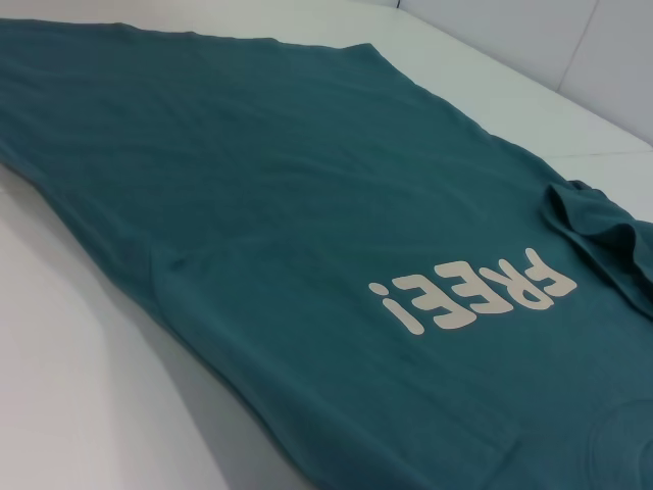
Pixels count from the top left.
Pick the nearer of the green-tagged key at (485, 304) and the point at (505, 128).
Not found
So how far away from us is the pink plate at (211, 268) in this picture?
Not in the image
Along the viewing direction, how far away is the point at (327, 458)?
10.6 in
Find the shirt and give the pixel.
(255, 204)
